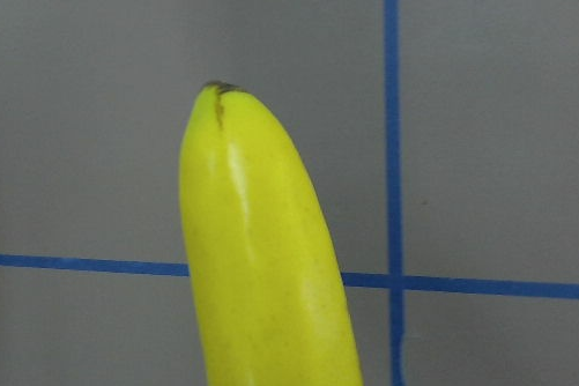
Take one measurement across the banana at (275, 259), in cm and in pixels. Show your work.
True size ≈ 4.0 cm
Edges: (190, 274), (333, 250)
Apparent size = sqrt((333 - 190)^2 + (274 - 250)^2) = 145 px
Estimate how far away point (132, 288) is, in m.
0.44
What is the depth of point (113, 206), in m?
0.44
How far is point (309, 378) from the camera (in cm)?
13.1
